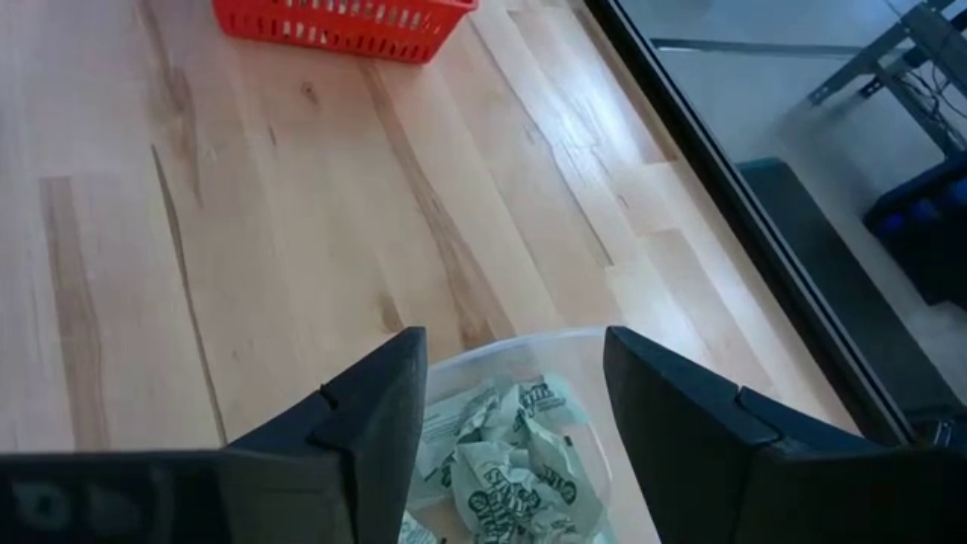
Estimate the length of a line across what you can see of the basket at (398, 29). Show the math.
Actual span ≈ 12.8 cm
Edge pixels: (224, 31), (451, 31)
Apparent span = 451 - 224 = 227 px
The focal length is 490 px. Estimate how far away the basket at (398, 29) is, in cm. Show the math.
Distance = focal length * actual span / apparent span = 490 * 12.8 / 227 = 27.6 cm
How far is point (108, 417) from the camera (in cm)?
18.0
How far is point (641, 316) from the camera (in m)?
0.299
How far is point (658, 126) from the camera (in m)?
0.399
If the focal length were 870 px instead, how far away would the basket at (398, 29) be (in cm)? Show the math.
Distance = focal length * actual span / apparent span = 870 * 12.8 / 227 = 49.1 cm
